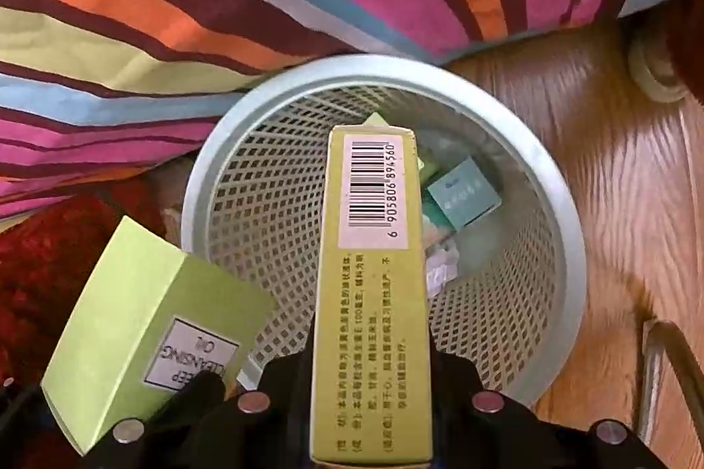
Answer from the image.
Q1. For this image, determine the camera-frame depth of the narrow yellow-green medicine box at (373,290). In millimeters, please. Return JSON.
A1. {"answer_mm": 87}

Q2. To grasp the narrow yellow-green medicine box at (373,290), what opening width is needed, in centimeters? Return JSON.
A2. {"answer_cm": 2.3}

